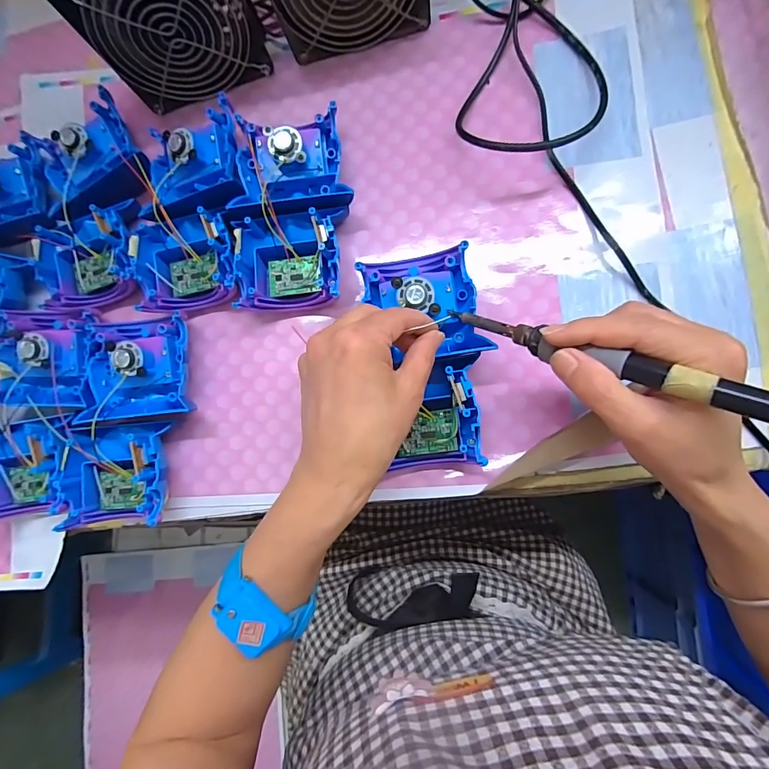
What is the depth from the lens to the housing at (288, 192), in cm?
32.9
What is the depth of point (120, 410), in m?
0.308
